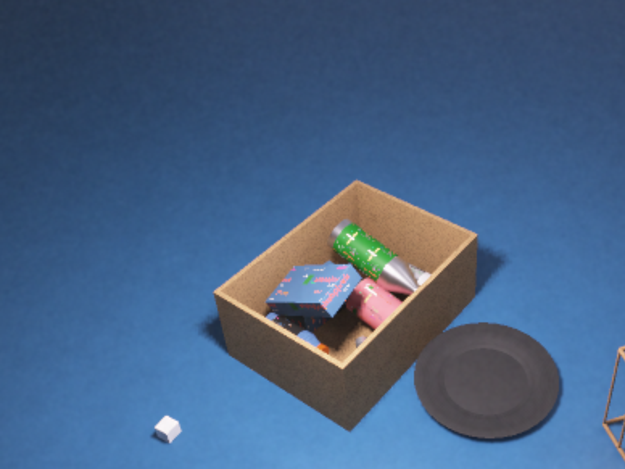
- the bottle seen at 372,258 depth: 5.1 feet.
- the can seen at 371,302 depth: 5.0 feet.
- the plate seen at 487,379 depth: 4.8 feet.
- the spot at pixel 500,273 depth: 5.5 feet.
